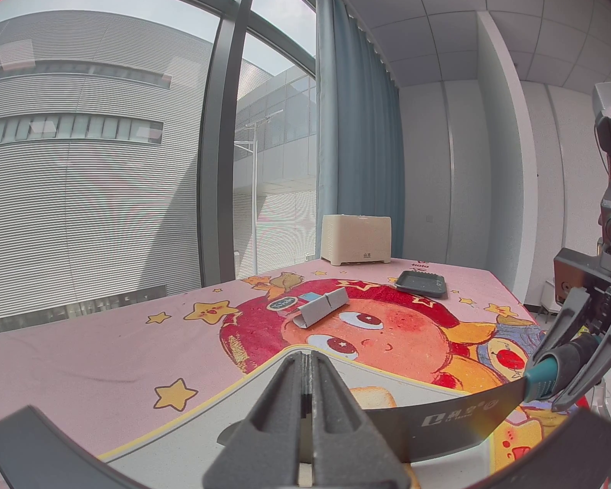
which farther the spot at pixel column 163, row 380 vs the white toaster near column 355, row 238 ... The white toaster near column 355, row 238.
point-to-point distance the spot at pixel column 248, row 281–the white toaster near column 355, row 238 ... 35.5 centimetres.
proximity winner the spot at pixel column 356, row 116 vs the dark square plate near column 422, row 283 ... The dark square plate near column 422, row 283.
3D dist the spot at pixel column 136, row 144 to the dark square plate near column 422, row 283 ... 97.6 centimetres.
depth gap the spot at pixel column 376, row 273 vs the spot at pixel column 248, row 281 ... 9.7 centimetres.
the spot at pixel column 136, row 144 camera range ... 52.4 centimetres.
distance from the spot at pixel column 376, row 273 to the spot at pixel column 228, row 404 ... 49.2 centimetres.
the spot at pixel column 228, row 404 depth (from camera) ... 11.9 centimetres.
